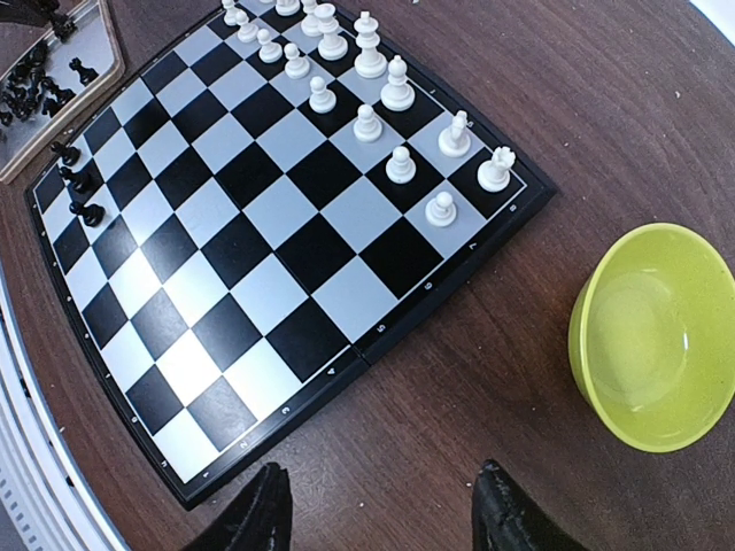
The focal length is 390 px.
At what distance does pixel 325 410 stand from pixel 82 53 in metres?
0.404

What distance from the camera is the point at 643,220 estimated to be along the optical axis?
0.210 meters

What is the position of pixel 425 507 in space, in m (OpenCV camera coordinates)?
(0.029, 0.130, 0.189)

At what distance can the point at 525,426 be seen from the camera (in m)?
0.194

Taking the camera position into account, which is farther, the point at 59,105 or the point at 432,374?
the point at 59,105

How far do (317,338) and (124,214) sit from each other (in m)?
0.150

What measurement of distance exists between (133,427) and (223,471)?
63 millimetres

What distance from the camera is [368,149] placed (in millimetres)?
210

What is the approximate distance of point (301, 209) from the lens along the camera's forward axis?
206 millimetres

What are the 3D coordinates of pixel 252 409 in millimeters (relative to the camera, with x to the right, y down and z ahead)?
(-63, 71, 188)

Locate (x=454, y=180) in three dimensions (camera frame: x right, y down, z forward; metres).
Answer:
(0.043, -0.050, 0.204)

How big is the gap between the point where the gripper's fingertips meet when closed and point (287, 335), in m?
0.114

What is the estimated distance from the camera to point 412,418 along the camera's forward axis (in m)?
0.199

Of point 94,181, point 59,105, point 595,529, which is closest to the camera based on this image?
point 595,529

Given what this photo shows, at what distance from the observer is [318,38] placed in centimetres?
22.8

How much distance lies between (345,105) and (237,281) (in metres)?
0.119

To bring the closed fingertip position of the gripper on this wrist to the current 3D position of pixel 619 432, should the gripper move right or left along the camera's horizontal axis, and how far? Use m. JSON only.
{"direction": "right", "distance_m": 0.109}

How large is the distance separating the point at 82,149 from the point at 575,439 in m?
0.388

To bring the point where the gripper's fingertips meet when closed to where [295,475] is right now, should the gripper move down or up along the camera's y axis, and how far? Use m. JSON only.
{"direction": "down", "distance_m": 0.059}

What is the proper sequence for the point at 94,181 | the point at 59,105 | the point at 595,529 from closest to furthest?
the point at 595,529 → the point at 94,181 → the point at 59,105

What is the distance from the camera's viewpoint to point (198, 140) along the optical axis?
0.719ft

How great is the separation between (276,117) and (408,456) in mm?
209

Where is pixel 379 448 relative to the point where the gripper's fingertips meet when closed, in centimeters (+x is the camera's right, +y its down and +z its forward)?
(0.2, 4.0, 10.5)

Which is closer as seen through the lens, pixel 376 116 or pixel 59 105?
pixel 376 116

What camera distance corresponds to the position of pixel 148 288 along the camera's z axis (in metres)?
0.203

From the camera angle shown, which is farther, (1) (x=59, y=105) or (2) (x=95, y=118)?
(1) (x=59, y=105)

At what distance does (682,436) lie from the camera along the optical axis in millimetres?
141
